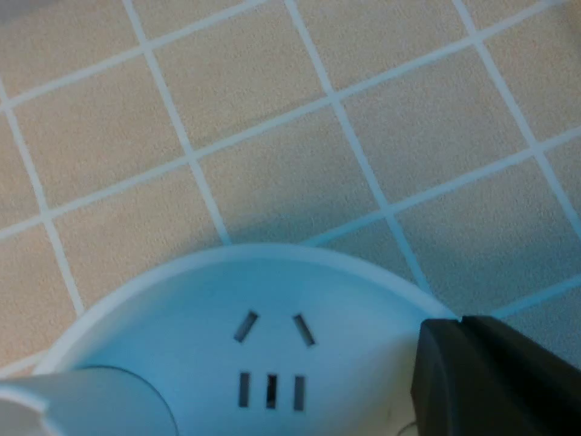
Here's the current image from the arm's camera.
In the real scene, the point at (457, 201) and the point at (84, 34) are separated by 12 centimeters, point to point.
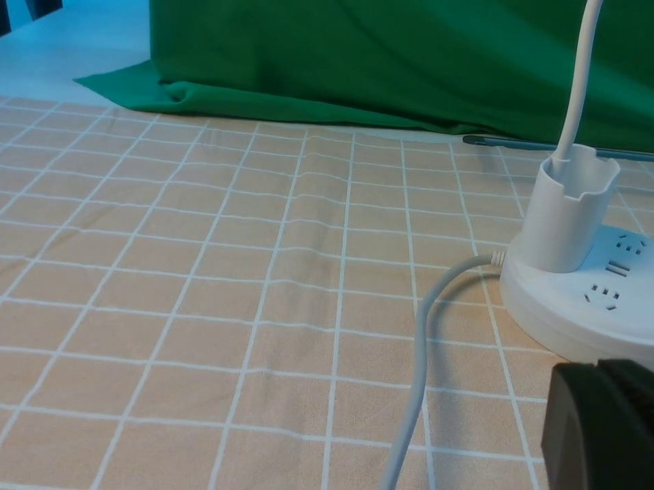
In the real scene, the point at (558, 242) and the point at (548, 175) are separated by 4 centimeters, point to point.
